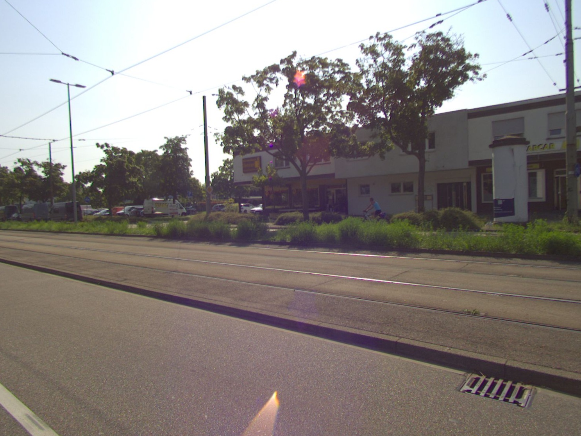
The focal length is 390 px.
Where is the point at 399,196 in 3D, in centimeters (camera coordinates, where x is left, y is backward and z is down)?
(-852, -3119, -164)

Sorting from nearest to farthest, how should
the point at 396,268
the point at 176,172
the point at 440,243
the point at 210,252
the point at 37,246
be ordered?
the point at 396,268 → the point at 440,243 → the point at 210,252 → the point at 37,246 → the point at 176,172

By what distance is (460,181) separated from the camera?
2877 cm

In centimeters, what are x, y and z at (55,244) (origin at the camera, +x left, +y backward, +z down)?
(1098, -1754, 123)

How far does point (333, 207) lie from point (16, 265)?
106ft

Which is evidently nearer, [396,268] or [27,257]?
[396,268]

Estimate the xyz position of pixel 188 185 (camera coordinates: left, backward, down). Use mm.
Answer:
(12340, -46160, -3834)

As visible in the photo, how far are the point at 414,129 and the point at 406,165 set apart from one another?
25.2ft

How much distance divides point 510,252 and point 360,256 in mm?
3490

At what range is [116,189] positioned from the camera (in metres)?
43.2

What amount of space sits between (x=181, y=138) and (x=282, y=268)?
41238 millimetres

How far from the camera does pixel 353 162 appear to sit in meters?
31.2

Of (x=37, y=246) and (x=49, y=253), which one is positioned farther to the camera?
(x=37, y=246)

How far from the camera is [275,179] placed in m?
33.2

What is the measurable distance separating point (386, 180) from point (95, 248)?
2305cm

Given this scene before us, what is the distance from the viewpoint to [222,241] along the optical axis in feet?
51.1

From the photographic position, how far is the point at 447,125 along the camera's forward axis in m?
26.9

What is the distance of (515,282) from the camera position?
271 inches

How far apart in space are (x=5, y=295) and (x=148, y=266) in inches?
132

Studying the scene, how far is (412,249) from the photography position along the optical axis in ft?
36.0

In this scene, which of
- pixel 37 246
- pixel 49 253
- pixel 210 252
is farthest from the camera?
pixel 37 246

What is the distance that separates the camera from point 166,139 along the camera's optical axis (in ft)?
150

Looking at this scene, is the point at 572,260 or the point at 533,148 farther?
the point at 533,148
